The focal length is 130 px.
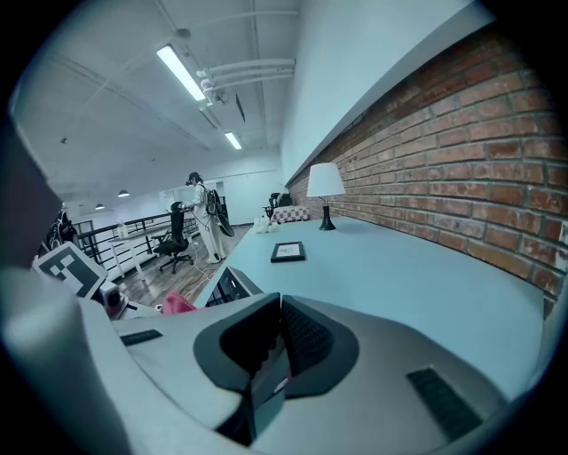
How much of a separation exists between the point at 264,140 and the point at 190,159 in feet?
9.230

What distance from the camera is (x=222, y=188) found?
14.554ft

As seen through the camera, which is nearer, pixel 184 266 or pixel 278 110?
pixel 184 266

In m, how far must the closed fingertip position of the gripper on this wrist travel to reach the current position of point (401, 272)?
0.345

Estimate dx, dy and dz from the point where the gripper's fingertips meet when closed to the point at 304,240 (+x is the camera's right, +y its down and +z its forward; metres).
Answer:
(0.104, 0.009, 0.493)

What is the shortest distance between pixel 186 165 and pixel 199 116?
2.407 m

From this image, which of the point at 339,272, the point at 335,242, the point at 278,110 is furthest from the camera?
the point at 278,110

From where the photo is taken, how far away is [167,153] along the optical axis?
3.355 metres

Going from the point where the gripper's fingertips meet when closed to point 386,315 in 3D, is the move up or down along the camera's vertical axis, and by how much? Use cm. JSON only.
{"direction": "down", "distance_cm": 9.7}

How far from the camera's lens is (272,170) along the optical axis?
4401 millimetres

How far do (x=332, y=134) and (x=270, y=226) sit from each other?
32.00 inches

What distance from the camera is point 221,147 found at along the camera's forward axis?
412.4cm

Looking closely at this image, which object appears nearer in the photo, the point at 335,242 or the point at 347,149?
the point at 335,242

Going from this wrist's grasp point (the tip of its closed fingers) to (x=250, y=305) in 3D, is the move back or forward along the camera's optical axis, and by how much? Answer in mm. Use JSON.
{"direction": "back", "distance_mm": 21}

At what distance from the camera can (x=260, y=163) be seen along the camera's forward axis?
171.32 inches

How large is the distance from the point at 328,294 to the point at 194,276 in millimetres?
2116

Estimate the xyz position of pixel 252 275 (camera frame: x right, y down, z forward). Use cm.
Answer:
(-8.8, 13.9, 36.0)

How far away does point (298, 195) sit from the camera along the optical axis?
2753mm

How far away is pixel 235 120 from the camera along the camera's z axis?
2.246 meters

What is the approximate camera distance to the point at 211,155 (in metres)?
4.134

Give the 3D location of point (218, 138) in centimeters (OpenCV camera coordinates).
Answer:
(-200.9, -275.2, 345.3)

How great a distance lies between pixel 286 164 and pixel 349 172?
8.478 feet

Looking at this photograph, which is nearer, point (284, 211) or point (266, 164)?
point (284, 211)

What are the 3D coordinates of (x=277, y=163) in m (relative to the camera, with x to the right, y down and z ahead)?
(-0.214, -2.174, 4.350)

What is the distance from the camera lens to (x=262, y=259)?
46.0cm

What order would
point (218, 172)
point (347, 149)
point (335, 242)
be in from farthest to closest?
point (218, 172) → point (347, 149) → point (335, 242)

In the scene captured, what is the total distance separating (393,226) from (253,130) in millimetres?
3946
